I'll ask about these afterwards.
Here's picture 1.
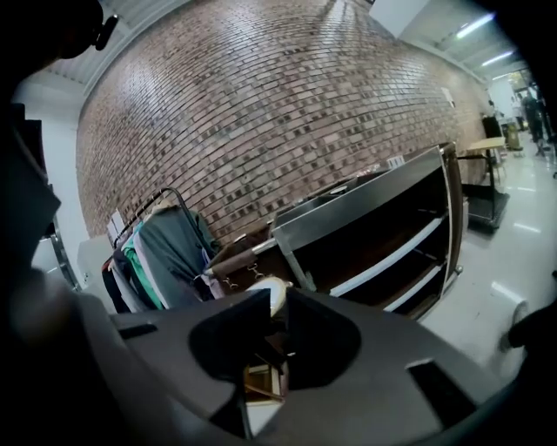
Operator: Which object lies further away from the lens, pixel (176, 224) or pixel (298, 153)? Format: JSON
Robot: {"answer": "pixel (298, 153)"}
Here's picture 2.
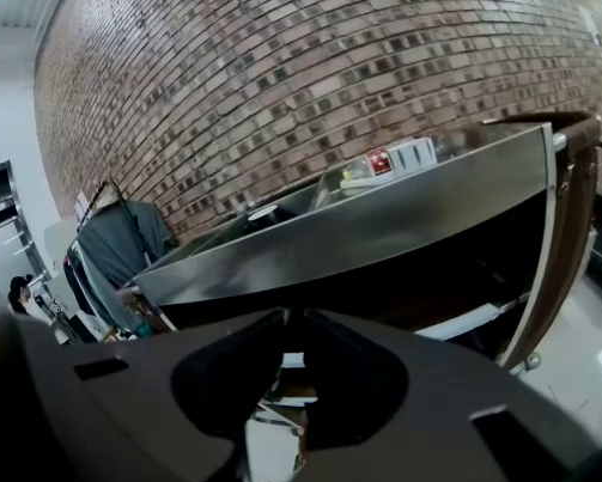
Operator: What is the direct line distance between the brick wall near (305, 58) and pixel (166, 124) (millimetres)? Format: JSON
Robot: {"answer_mm": 682}
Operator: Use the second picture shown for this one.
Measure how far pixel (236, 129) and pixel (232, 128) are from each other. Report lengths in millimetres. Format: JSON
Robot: {"answer_mm": 17}
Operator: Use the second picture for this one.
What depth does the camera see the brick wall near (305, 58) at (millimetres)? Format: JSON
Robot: {"answer_mm": 441}
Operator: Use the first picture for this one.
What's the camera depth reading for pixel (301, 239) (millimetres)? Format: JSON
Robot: {"answer_mm": 345}
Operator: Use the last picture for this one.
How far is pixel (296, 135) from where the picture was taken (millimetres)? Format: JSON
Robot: {"answer_mm": 584}
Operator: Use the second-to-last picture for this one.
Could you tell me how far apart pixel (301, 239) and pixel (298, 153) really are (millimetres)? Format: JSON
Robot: {"answer_mm": 645}
